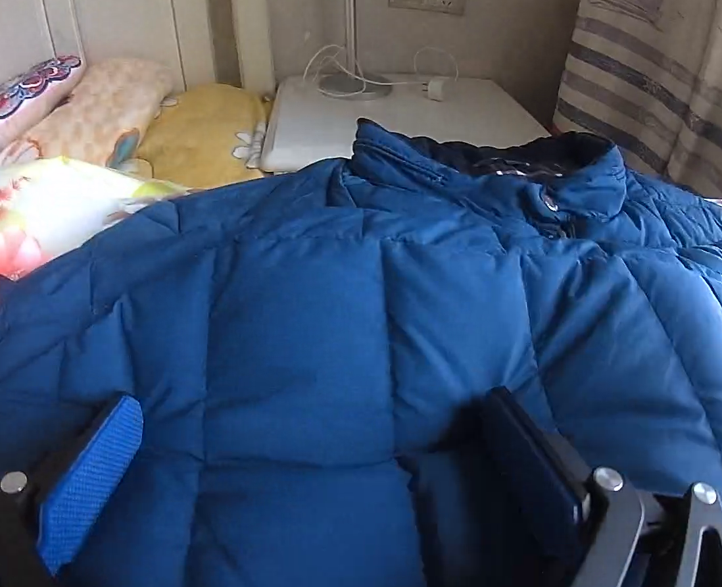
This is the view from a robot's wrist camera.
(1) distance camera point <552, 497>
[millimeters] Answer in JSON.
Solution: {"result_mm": 72}
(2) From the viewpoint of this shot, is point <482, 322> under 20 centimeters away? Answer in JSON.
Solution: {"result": true}
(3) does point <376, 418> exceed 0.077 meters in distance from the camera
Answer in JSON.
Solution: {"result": true}
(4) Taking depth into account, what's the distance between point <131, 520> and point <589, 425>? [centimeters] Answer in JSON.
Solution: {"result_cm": 12.2}
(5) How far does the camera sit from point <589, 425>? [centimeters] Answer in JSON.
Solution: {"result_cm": 9.7}
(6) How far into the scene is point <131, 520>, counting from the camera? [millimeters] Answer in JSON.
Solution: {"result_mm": 75}
